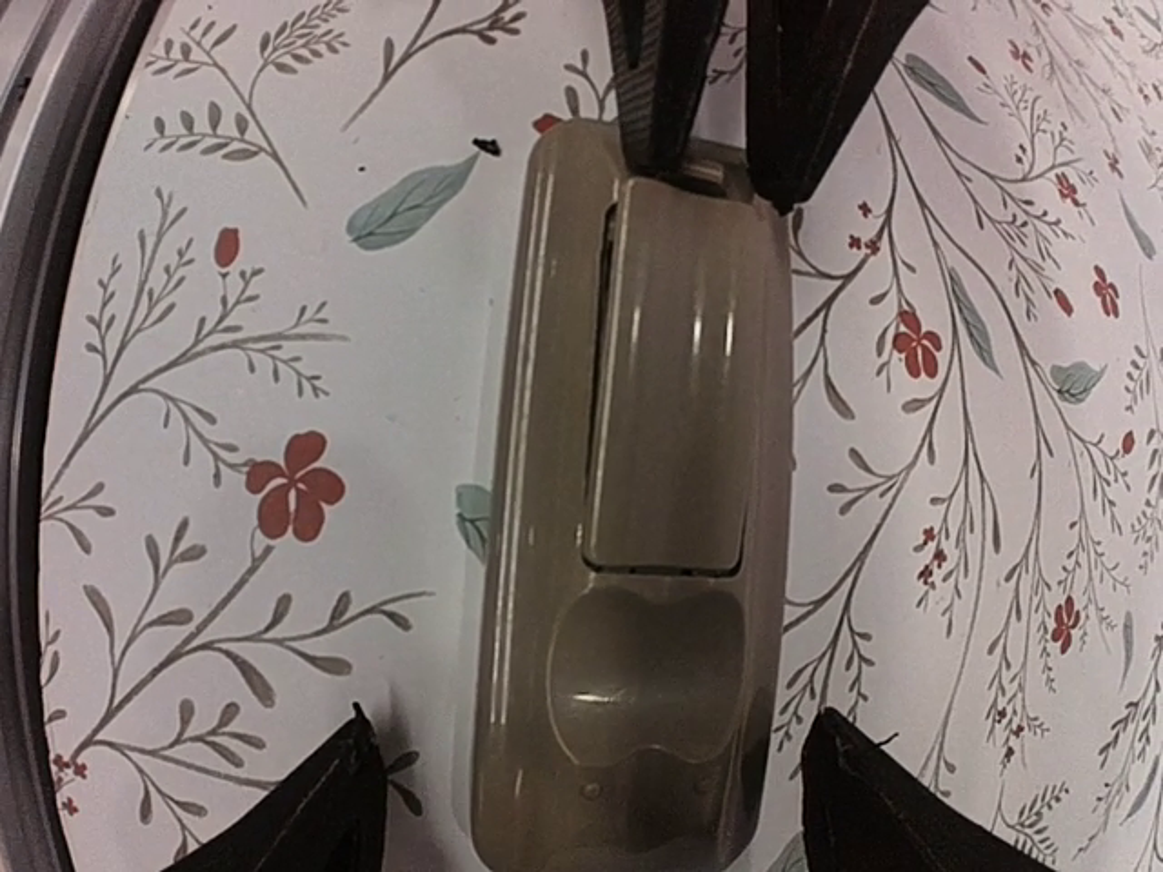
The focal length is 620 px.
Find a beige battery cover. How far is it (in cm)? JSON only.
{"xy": [644, 480], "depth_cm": 8.4}
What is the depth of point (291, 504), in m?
0.10
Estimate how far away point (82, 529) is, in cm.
9.0
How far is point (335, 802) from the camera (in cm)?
7.3
